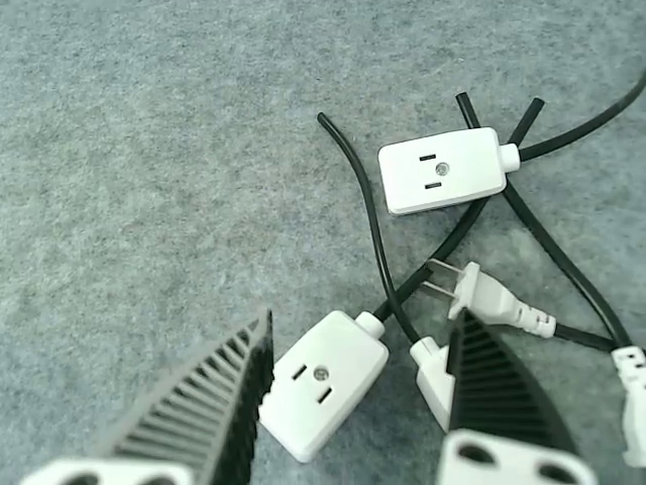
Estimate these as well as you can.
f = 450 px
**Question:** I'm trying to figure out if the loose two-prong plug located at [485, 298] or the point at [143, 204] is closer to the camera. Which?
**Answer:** The loose two-prong plug located at [485, 298]

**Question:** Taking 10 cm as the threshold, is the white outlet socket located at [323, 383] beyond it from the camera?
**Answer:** Yes

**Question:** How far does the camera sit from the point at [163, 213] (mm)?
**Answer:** Approx. 224 mm

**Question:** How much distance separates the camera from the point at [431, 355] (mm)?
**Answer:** Approx. 159 mm

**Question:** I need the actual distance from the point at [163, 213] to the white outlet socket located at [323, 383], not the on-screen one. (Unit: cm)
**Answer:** Approx. 11.9 cm

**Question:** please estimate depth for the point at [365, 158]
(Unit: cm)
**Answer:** Approx. 22.5 cm

